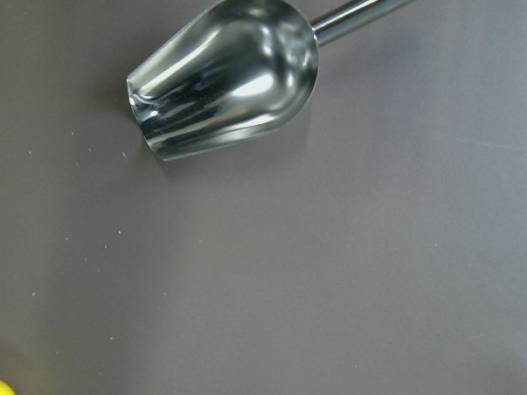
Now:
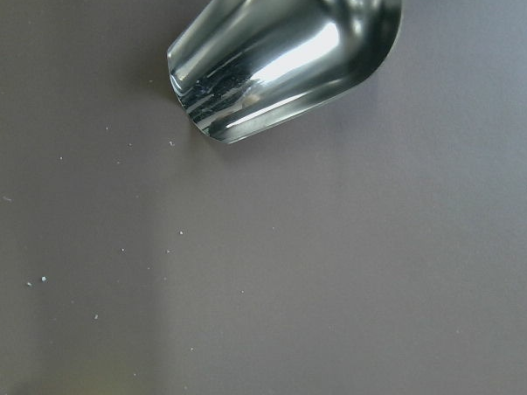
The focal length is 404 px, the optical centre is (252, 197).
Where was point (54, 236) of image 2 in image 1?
[11, 217]
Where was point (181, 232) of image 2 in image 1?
[119, 232]
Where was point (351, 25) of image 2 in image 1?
[285, 77]
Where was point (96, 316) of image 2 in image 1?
[34, 294]
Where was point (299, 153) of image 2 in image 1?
[233, 179]
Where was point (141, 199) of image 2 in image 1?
[90, 197]
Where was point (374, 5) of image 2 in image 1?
[304, 65]
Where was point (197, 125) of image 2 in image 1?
[148, 142]
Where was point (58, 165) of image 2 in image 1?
[26, 157]
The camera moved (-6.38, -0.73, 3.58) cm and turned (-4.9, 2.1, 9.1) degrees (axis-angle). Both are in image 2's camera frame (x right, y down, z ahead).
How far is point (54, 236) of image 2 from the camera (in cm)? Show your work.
Same point in image 1: (11, 217)
Lens distortion: small
Without the rotation = (11, 217) rotated by (4.9, -2.1, -9.1) degrees = (-5, 222)
Shift in x = -5 − 54 = -59 px
Pixels from centre = -5 − 252 = -257 px
Depth = (focal length × move right − pixels from centre × move ahead) / shift = (404 × (-6.38) − (-257) × 3.58) / (-59) = (-2577.52 − (-920.06)) / (-59) = -1657.46 / (-59) = 28.1 cm
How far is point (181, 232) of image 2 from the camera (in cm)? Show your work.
Same point in image 1: (119, 232)
Lens distortion: small
Without the rotation = (119, 232) rotated by (4.9, -2.1, -9.1) degrees = (108, 220)
Shift in x = 108 − 181 = -73 px
Pixels from centre = 108 − 252 = -144 px
Depth = (focal length × move right − pixels from centre × move ahead) / shift = (404 × (-6.38) − (-144) × 3.58) / (-73) = (-2577.52 − (-515.52)) / (-73) = -2062 / (-73) = 28.2 cm
